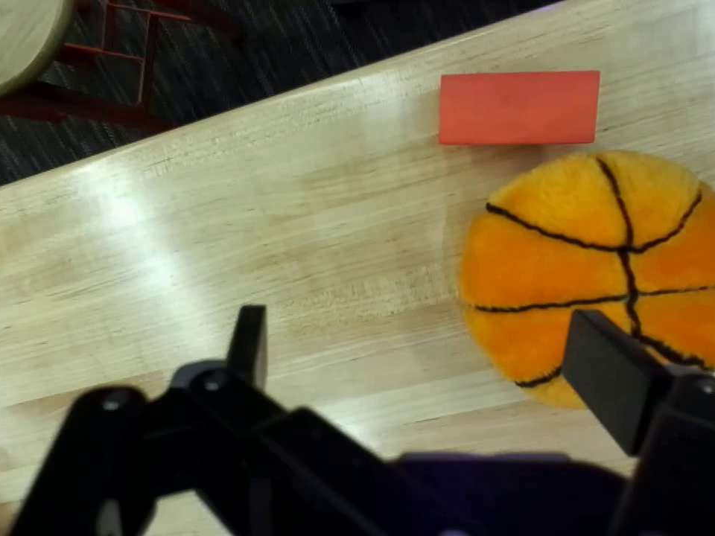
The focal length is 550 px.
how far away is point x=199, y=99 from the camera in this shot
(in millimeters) around 1232 mm
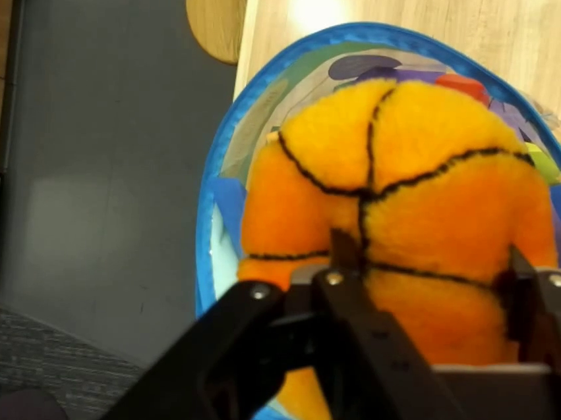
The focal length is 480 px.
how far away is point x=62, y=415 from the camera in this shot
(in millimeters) around 2549 mm
